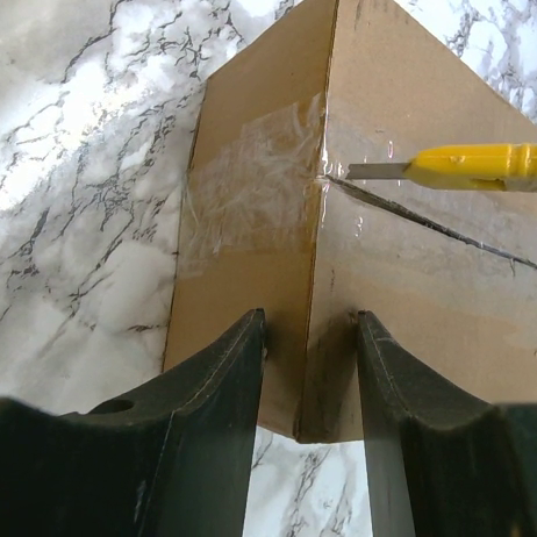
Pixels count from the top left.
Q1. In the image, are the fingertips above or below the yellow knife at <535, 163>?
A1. below

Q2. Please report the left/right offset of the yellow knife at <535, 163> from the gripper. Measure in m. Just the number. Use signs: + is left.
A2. -0.053

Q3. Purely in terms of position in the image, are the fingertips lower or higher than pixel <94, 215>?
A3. lower

